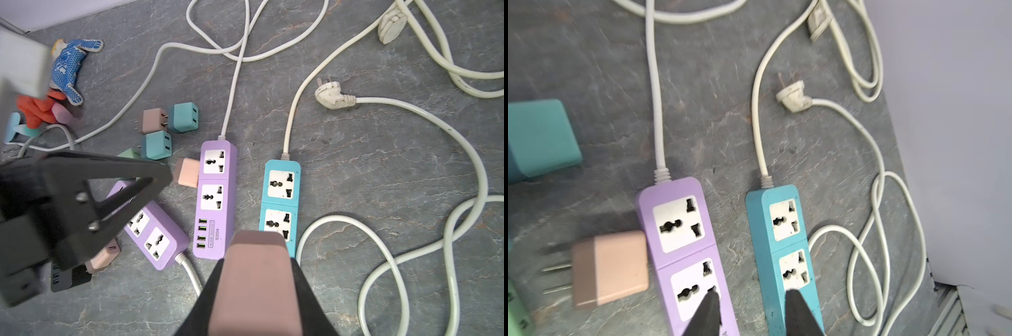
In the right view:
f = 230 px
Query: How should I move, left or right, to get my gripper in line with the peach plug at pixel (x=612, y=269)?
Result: Left.
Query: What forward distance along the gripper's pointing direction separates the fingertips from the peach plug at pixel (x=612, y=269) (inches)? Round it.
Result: 2 inches.
